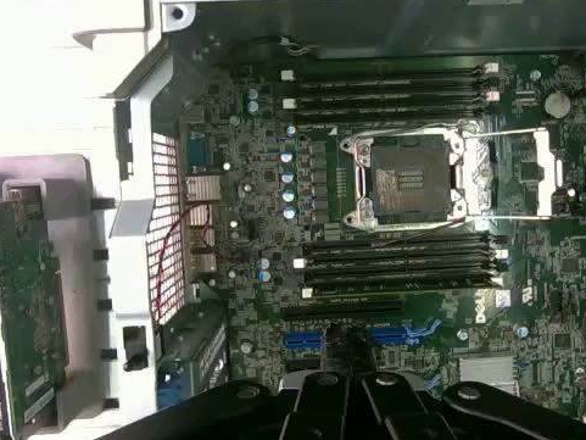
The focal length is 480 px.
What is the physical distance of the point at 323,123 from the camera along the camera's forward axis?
1.156ft

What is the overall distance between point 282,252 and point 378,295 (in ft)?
0.259

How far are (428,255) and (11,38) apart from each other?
0.361 metres

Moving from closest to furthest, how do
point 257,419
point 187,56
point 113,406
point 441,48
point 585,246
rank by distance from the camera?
1. point 257,419
2. point 187,56
3. point 441,48
4. point 585,246
5. point 113,406

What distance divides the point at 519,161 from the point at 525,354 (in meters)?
0.148

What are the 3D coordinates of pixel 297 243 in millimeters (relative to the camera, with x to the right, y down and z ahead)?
(4, 17, 361)

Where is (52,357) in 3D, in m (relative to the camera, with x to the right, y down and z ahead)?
(-0.170, 0.098, 0.356)

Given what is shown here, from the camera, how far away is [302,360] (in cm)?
36.8

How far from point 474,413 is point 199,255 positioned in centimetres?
27.1

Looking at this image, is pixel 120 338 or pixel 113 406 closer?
pixel 120 338

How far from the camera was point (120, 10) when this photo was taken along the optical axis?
0.206 metres

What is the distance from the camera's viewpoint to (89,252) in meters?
0.384

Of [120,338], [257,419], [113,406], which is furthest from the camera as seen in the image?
[113,406]

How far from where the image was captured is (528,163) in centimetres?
34.9

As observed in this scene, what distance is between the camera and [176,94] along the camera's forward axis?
10.48 inches

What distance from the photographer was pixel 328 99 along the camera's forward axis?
349 mm

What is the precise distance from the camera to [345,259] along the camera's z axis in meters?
0.358

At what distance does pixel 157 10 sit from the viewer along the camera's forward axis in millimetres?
207

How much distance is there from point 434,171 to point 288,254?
0.125 m

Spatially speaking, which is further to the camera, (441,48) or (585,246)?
(585,246)

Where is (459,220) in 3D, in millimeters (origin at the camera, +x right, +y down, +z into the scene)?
(125, 0, 351)

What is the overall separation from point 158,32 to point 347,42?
144 mm
